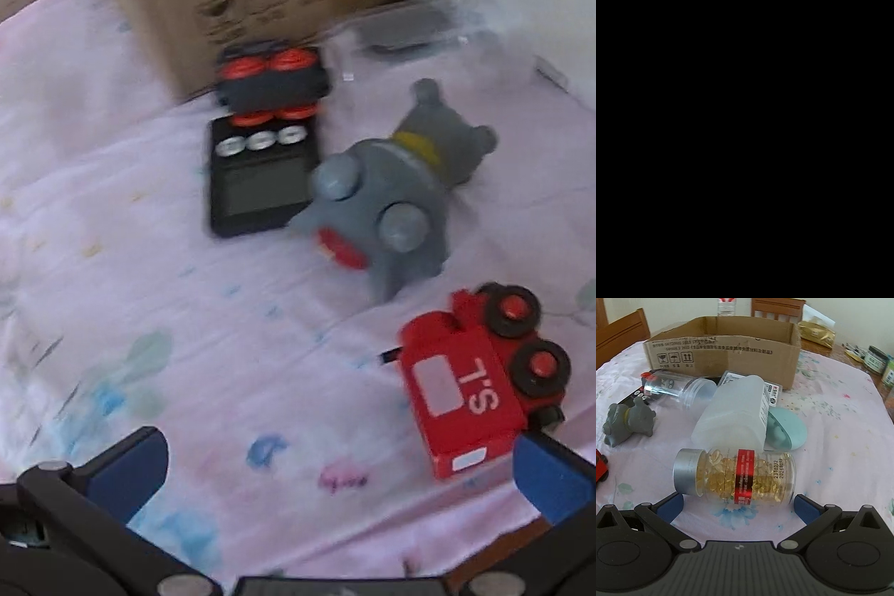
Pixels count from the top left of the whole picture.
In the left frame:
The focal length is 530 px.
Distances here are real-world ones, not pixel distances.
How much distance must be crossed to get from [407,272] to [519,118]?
0.352 feet

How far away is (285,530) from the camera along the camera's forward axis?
16.1cm

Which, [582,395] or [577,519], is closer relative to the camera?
[577,519]

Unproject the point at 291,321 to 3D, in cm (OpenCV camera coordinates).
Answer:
(-0.2, 0.8, 19.7)

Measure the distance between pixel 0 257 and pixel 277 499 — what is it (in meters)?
0.181

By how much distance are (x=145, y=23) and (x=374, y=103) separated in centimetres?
11.6

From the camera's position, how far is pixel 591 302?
0.584 feet

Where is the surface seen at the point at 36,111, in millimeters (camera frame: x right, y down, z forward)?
(-165, -116, 289)

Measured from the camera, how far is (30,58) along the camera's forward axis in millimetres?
326

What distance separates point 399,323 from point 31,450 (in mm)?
154

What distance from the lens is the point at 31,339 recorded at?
8.30 inches

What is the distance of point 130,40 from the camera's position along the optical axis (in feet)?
1.008

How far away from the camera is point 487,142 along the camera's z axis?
177 millimetres

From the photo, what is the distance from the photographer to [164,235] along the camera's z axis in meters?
0.225

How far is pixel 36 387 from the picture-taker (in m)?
0.200

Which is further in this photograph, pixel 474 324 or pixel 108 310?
pixel 108 310

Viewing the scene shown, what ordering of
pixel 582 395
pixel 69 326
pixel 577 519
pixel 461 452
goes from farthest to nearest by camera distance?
pixel 69 326 > pixel 582 395 > pixel 461 452 > pixel 577 519
